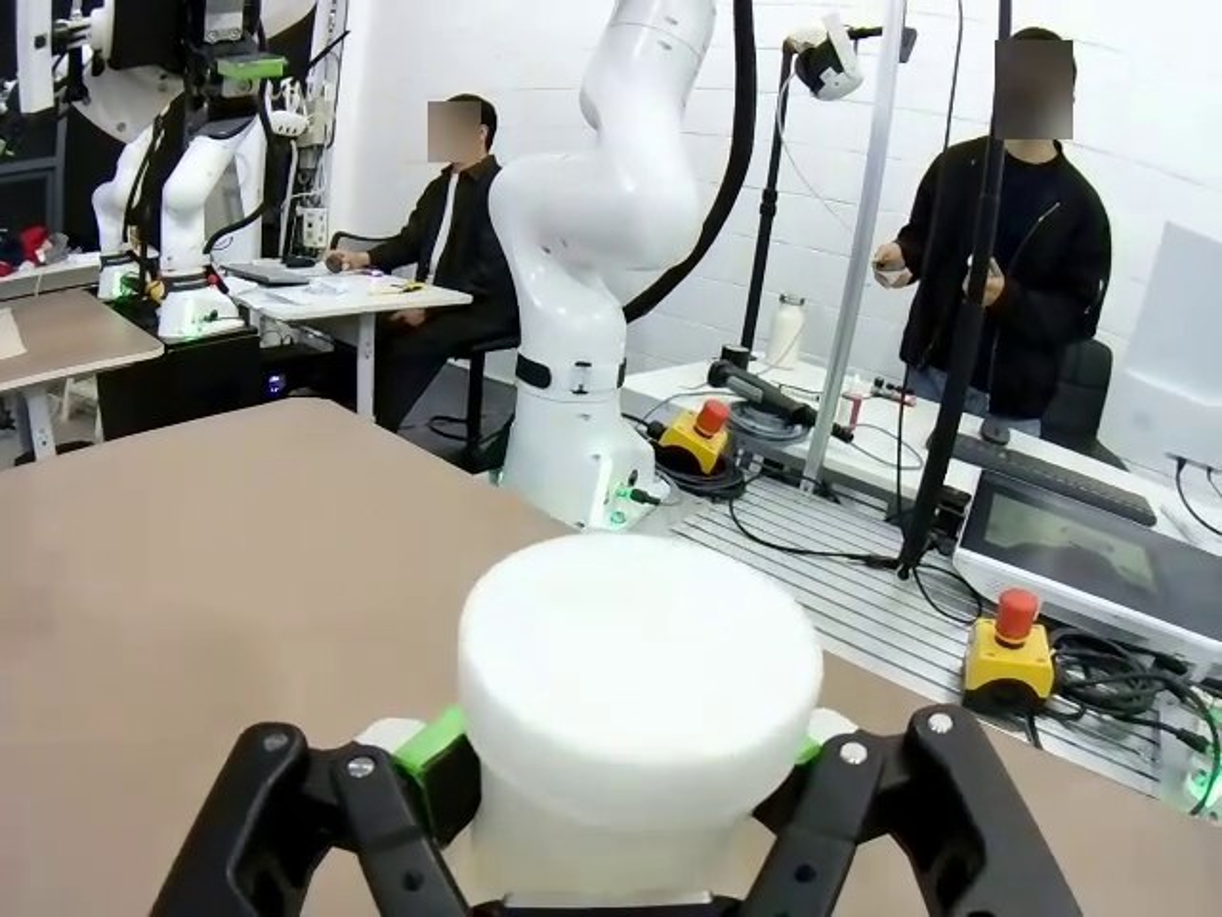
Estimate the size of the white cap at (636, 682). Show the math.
True size ≈ 5.2 cm
Opposite edges: (461, 682), (820, 682)
Apparent size = 820 − 461 = 359 px
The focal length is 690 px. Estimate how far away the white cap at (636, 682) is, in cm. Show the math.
Distance from the camera = focal length × true size ÷ apparent size = 690 × 5.2 ÷ 359 = 10.0 cm
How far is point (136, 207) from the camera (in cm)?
168.0
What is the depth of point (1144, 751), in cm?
47.1
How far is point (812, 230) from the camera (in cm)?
239.8
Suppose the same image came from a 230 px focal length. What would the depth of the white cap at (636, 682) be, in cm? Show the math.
Distance from the camera = focal length × true size ÷ apparent size = 230 × 5.2 ÷ 359 = 3.3 cm
